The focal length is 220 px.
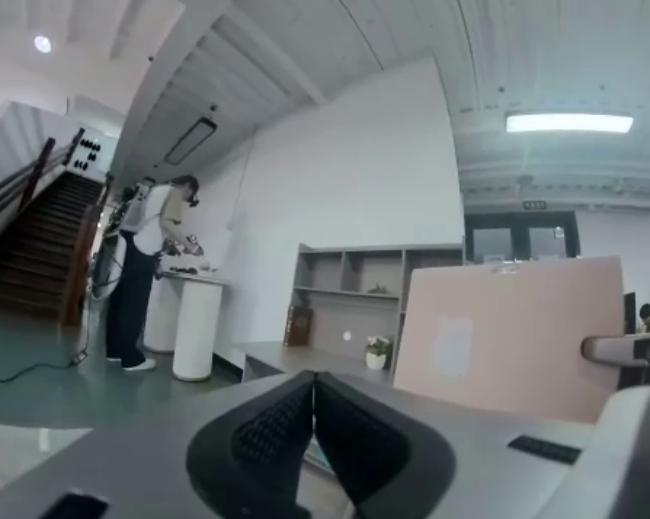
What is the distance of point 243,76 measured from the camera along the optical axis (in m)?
1.637

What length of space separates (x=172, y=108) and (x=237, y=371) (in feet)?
9.440

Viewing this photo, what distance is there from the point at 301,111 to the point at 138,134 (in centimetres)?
237.4

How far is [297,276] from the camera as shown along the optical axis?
1268 millimetres

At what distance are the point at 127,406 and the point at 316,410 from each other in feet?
4.392

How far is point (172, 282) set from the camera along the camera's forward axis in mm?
1742

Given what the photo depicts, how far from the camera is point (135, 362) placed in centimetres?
113.9

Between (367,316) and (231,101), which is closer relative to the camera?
(367,316)

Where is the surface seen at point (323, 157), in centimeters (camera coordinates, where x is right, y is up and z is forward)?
(-0.5, 77.0, 157.9)

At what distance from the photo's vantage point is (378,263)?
3.750 ft

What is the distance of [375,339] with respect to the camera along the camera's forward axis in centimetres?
92.7

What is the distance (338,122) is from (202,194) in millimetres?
2124

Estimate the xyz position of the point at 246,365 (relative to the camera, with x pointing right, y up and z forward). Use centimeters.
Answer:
(-36.7, -50.3, 93.3)

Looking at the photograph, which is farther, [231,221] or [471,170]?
[471,170]

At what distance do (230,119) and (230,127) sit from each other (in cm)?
12.6

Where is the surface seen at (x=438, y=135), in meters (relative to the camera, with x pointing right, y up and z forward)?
(0.667, 0.722, 1.127)

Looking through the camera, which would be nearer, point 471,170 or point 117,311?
point 117,311

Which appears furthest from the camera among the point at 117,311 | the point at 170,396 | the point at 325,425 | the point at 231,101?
the point at 231,101

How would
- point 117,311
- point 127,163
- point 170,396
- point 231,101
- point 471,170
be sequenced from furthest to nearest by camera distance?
1. point 127,163
2. point 471,170
3. point 231,101
4. point 117,311
5. point 170,396

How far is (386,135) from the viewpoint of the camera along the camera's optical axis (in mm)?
1319

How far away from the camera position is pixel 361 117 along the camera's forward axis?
1.477 m

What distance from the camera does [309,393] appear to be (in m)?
0.095

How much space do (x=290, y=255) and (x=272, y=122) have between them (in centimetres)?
164.4
